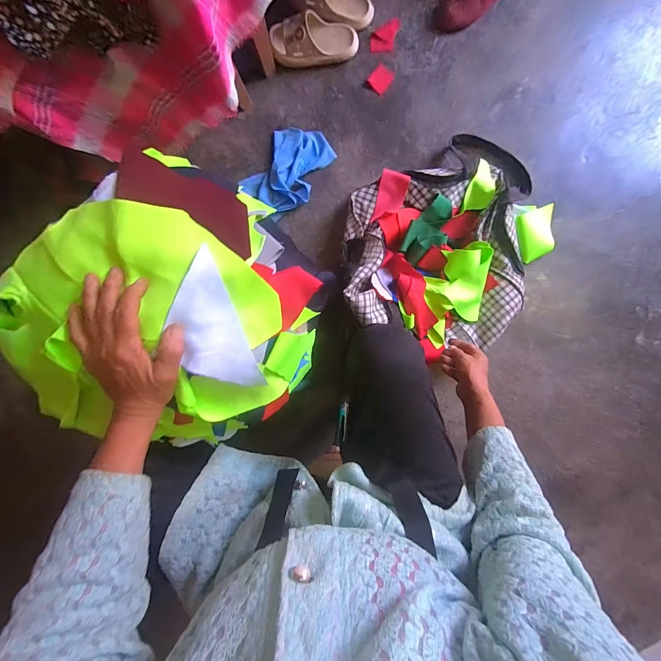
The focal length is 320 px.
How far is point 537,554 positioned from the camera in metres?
0.289

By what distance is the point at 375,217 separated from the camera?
2.522 feet

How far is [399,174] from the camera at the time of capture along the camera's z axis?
73.5 cm

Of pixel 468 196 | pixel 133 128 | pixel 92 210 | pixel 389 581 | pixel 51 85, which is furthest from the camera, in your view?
pixel 468 196

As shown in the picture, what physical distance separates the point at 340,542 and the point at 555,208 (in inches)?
35.64

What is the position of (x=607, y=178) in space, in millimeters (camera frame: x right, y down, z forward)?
(692, -381, 795)

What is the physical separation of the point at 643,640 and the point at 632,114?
1308 millimetres

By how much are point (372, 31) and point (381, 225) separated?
20.04 inches

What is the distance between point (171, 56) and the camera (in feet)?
1.882

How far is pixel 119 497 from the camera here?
12.16 inches

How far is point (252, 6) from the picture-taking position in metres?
0.538

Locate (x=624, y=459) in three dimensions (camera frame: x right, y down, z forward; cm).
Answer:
(74.5, 32.6, 80.6)

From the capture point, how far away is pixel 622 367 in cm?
80.5

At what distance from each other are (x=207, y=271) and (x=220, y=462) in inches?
12.31

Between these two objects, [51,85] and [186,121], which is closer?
[51,85]

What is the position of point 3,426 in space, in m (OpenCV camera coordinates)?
(-0.996, 0.292, 0.970)

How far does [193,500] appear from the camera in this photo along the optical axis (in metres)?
0.442

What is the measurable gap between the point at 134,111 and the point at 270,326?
585mm

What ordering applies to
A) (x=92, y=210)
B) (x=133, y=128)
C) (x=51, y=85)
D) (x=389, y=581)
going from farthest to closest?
(x=133, y=128)
(x=51, y=85)
(x=92, y=210)
(x=389, y=581)

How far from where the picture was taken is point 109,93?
1.907 feet

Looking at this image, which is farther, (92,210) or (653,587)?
(653,587)

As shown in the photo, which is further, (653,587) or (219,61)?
(653,587)

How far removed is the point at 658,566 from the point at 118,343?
4.193 ft
